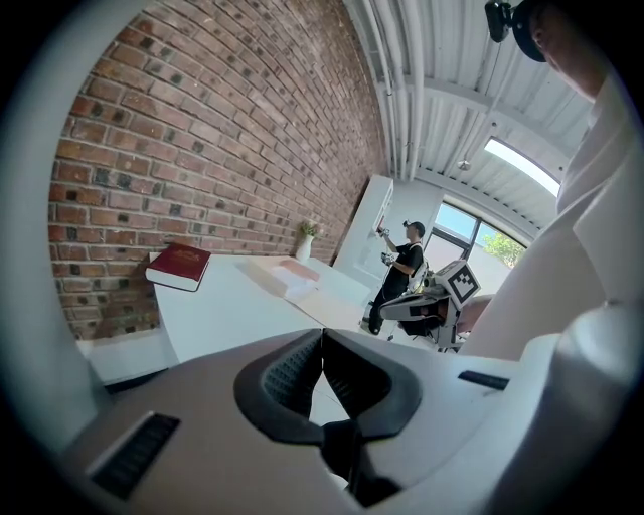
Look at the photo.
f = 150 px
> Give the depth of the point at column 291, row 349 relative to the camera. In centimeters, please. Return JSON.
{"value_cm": 7.7}
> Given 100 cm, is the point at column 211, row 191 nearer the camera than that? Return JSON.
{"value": true}
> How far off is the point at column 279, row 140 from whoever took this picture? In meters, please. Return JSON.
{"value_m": 0.657}
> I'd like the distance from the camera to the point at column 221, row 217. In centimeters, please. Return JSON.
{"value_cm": 61.4}
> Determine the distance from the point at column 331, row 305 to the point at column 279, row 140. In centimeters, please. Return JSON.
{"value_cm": 87.4}
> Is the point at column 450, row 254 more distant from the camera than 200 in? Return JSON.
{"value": false}
